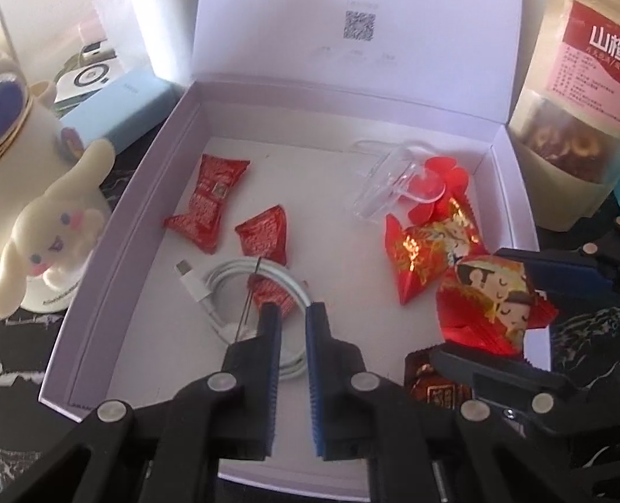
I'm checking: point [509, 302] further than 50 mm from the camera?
Yes
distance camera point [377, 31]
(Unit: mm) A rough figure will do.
Roughly 185 mm
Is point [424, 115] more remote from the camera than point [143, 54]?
No
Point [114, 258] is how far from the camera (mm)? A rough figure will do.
Roughly 162 mm
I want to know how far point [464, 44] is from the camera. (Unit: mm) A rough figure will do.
Roughly 181 mm
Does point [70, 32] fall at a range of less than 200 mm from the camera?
No
